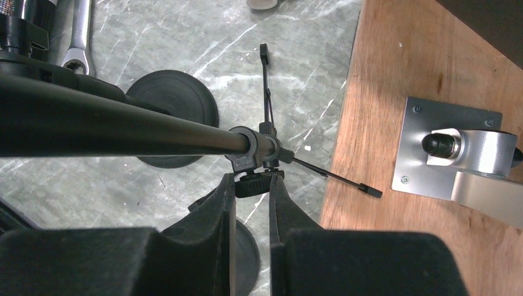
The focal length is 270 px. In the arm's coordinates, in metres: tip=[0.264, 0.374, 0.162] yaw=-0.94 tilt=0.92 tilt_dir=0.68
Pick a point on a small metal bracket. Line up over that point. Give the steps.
Small metal bracket: at (420, 179)
Where the gripper would land: (269, 170)
Offset right in the image ~ 0.157 m
Offset up in the image ~ -0.007 m
Image right, in the arm's axes = (cos(yaw), sin(yaw)) = (cos(-0.94), sin(-0.94)) = (0.590, -0.808)
Image up, in the arm's axes = (-sin(yaw), cos(yaw)) = (0.808, 0.590)
Move = offset right * image right + offset up * image up = 0.157 * (0.590, -0.808) + (-0.007) * (0.808, 0.590) = (0.087, -0.131) m
Target = tip + move = (0.264, 0.374) + (0.087, -0.131) = (0.351, 0.243) m
Distance to move = sqrt(0.087**2 + (-0.131)**2) = 0.157 m
Lined up to begin with (within 0.02 m)? 0.157 >= 0.02, so no
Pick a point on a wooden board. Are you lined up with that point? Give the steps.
Wooden board: at (422, 58)
Where the gripper would land: (269, 170)
Offset right in the image ~ 0.163 m
Offset up in the image ~ 0.121 m
Image right, in the arm's axes = (cos(yaw), sin(yaw)) = (cos(-0.94), sin(-0.94)) = (0.590, -0.808)
Image up, in the arm's axes = (-sin(yaw), cos(yaw)) = (0.808, 0.590)
Move = offset right * image right + offset up * image up = 0.163 * (0.590, -0.808) + 0.121 * (0.808, 0.590) = (0.194, -0.060) m
Target = tip + move = (0.264, 0.374) + (0.194, -0.060) = (0.458, 0.314) m
Distance to move = sqrt(0.194**2 + (-0.060)**2) = 0.203 m
Lined up (within 0.02 m)? 0.203 >= 0.02, so no
